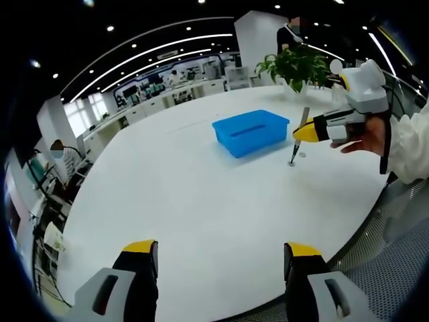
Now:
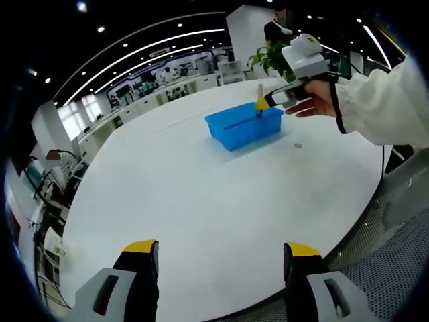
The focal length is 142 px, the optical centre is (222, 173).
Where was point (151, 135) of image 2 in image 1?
[157, 138]
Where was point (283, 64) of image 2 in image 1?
[291, 72]
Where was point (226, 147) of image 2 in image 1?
[233, 154]
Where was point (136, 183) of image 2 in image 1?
[141, 184]
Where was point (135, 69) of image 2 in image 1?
[142, 70]
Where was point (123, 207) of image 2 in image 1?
[128, 207]
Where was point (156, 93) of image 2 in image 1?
[163, 95]
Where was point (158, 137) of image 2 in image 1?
[165, 140]
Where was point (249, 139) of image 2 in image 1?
[254, 146]
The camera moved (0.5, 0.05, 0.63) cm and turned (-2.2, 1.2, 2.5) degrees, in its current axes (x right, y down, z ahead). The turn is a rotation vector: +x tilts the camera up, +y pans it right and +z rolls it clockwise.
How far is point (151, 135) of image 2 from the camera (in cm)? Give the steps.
In image 1: (157, 138)
Lens distortion: too large to triangulate
Depth by eye ≈ 48.8 cm
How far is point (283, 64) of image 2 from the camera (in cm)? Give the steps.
In image 1: (291, 72)
Lens distortion: too large to triangulate
Depth by eye ≈ 46.8 cm
